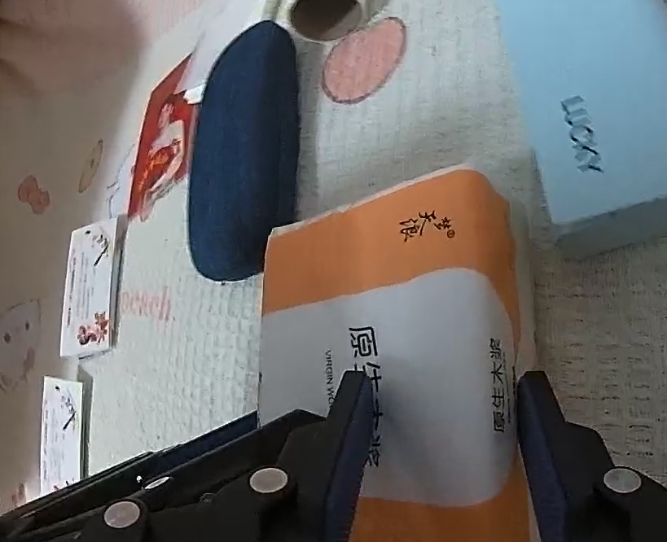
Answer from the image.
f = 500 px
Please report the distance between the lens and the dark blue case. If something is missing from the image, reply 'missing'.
That's 23.3 centimetres.

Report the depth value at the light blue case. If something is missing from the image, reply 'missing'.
Depth: 12.2 centimetres.

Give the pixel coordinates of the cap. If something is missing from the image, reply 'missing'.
missing

